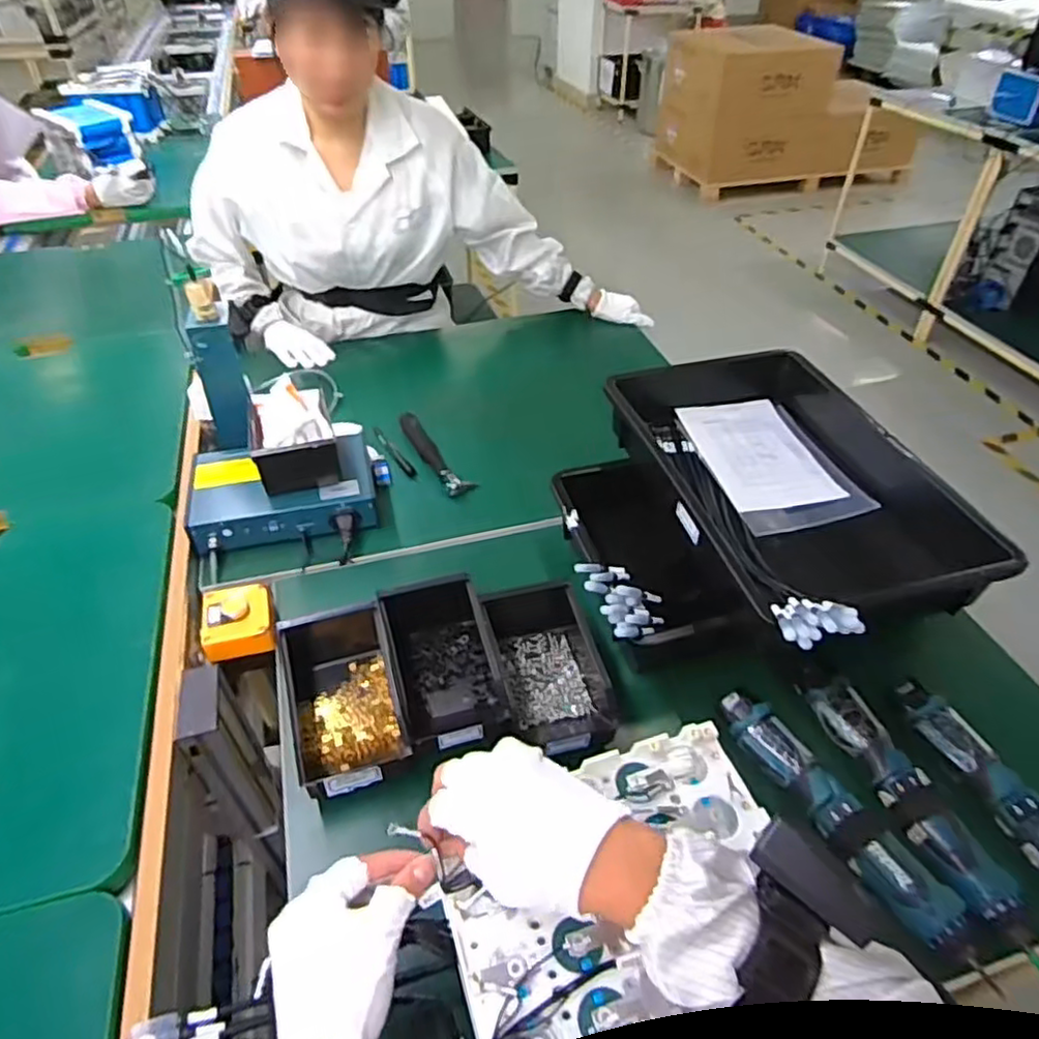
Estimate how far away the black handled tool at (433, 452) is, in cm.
103.8
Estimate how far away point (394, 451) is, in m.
1.052
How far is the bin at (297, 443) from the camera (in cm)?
91.3
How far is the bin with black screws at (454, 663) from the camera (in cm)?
73.4
